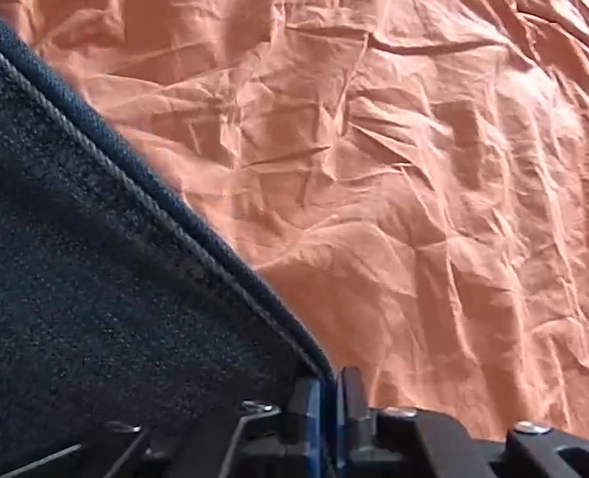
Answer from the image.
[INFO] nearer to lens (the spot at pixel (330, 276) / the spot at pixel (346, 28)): The spot at pixel (330, 276)
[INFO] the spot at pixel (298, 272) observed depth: 11 in
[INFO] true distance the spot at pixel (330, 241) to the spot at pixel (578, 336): 9 in
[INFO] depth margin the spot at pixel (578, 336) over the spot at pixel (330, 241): 4 in
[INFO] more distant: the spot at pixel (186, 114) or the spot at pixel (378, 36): The spot at pixel (378, 36)
